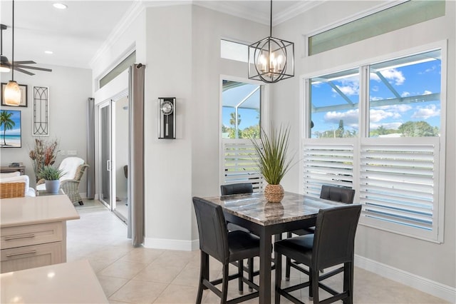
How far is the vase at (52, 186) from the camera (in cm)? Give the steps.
Edges: (45, 186), (59, 186)
Actual size ≈ 27.9 cm
Size in pixels = 59 - 45 = 14 px
Focal length ≈ 300 px
Depth = focal length * actual size / size in pixels = 300 * 27.9 / 14 = 597.9 cm
